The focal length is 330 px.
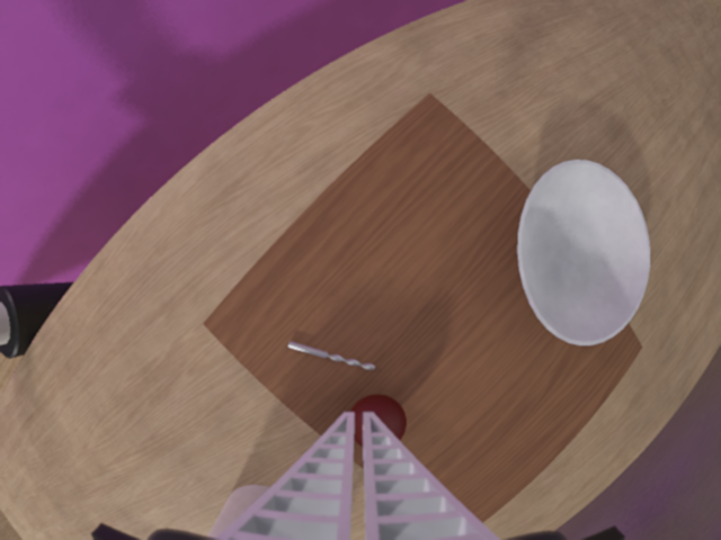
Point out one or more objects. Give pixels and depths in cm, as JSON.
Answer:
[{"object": "bowl", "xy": [582, 252], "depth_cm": 23.7}, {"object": "ball", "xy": [383, 411], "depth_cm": 20.6}]

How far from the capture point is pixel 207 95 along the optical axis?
554mm

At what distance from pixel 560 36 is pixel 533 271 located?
0.26m

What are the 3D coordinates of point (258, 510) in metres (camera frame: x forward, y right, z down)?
(0.068, -0.027, 0.064)

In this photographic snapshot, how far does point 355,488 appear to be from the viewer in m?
0.24

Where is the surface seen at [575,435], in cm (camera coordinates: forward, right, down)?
(24.3, 20.9, 16.2)

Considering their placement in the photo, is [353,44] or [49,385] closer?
[49,385]

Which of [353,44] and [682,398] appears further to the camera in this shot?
[353,44]

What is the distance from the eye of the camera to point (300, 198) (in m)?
0.24

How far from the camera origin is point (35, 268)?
52.4 cm

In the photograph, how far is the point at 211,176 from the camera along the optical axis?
239mm

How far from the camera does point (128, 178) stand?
0.59 meters

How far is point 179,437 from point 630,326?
44.1 cm

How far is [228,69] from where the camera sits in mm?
524

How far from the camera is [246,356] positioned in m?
0.24

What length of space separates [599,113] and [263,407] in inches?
16.45

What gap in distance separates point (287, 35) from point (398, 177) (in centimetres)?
53.3
